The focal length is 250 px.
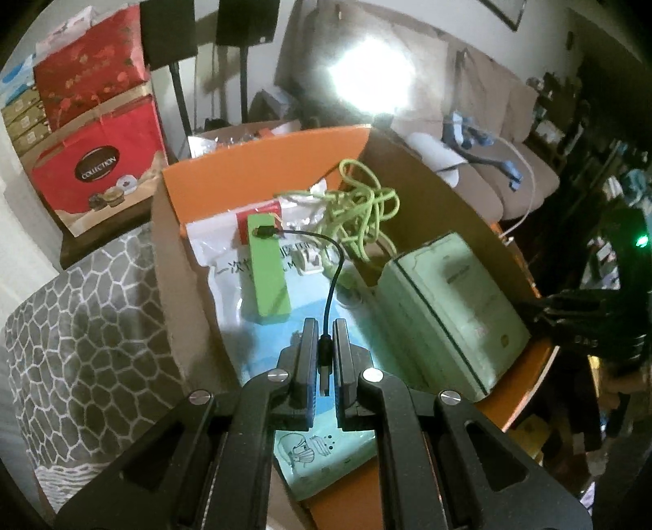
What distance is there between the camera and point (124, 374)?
0.162 meters

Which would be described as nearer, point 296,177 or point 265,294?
point 265,294

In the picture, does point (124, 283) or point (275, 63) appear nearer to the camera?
point (124, 283)

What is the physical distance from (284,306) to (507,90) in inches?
68.46

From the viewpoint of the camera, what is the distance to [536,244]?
50.83 inches

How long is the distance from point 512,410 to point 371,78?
24.07 inches

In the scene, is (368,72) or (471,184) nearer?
(368,72)

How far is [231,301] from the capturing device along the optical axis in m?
0.195

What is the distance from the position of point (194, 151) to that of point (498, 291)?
653 mm

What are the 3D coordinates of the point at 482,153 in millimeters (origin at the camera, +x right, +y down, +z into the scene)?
(704, -484, 881)

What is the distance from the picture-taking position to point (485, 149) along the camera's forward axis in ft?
3.019

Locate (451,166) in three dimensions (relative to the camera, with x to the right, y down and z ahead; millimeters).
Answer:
(386, -289, 651)

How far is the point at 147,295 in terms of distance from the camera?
0.208m

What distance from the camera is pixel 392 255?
27.4 centimetres

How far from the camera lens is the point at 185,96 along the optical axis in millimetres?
702

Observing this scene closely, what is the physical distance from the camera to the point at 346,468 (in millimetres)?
136

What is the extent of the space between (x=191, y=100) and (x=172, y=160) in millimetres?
395
